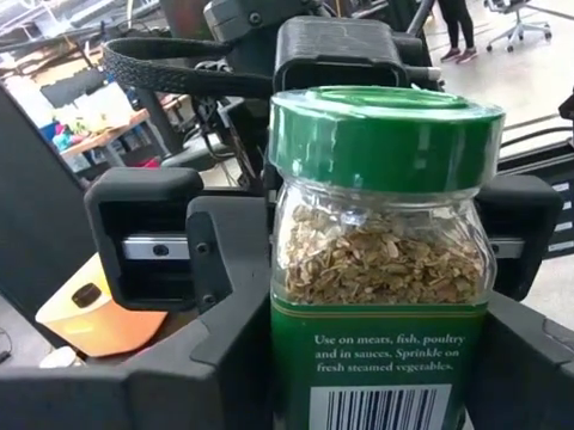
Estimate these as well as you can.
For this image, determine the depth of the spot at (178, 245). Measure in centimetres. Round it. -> 15 cm, roughly.
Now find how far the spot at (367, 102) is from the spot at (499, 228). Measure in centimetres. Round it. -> I'd say 12 cm.
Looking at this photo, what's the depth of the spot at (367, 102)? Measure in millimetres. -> 71 mm.
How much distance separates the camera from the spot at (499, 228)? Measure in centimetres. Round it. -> It's 16 cm away.
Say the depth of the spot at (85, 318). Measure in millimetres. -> I'd estimate 658 mm.
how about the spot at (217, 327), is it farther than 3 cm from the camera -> yes
